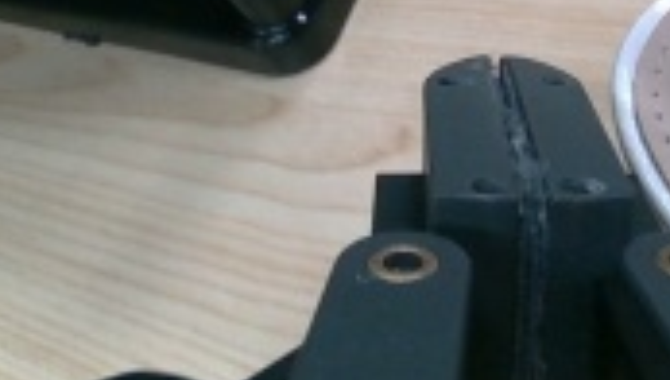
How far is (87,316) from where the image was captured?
19.2 cm

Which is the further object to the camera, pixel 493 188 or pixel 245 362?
pixel 245 362

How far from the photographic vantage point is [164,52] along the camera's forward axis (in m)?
0.214

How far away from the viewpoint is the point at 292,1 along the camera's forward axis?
0.613 ft

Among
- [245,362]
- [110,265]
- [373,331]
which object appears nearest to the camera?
[373,331]

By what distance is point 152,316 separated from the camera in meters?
0.186

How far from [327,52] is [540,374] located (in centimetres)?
12.6

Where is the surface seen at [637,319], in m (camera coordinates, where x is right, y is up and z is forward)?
(0.025, -0.011, 0.068)

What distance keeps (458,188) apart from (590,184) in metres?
0.012

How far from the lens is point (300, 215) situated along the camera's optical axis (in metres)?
0.182

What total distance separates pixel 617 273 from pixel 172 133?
0.147 meters

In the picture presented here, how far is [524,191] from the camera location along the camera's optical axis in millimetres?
78

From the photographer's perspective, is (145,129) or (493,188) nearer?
(493,188)

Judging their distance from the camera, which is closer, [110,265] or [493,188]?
[493,188]

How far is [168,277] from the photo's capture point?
0.188 m

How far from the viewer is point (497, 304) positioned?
80 millimetres

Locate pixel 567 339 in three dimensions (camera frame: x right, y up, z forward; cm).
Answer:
(2.2, -1.4, 8.0)

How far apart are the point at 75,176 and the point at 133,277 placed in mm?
34

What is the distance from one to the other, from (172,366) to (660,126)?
4.24 inches

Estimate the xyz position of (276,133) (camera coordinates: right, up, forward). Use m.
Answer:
(-0.013, 0.013, 0.193)

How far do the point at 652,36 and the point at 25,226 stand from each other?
0.149 meters

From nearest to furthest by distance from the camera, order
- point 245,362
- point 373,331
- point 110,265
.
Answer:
point 373,331 < point 245,362 < point 110,265

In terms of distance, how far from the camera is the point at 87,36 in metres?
0.224
